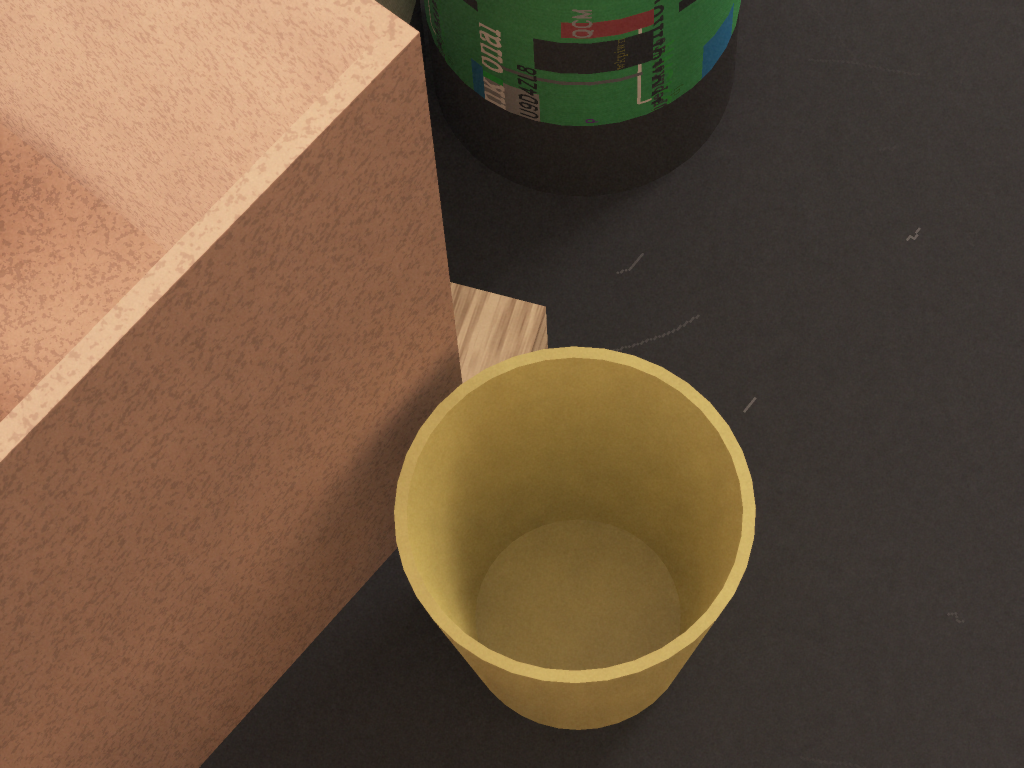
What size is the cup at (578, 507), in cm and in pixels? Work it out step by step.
Physical size: about 8.6 cm
Opposite edges: (469, 663), (673, 374)
Size in the image = sqrt((673 - 469)^2 + (663 - 374)^2) = 354 px
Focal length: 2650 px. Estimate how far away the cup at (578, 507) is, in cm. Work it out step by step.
Distance from the camera = focal length * physical size / size in the image = 2650 * 8.6 / 354 = 64.4 cm
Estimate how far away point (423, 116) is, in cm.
54.7
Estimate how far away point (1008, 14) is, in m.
0.773
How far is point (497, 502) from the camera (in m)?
0.687
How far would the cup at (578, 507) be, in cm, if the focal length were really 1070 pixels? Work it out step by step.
Distance from the camera = focal length * physical size / size in the image = 1070 * 8.6 / 354 = 26.0 cm
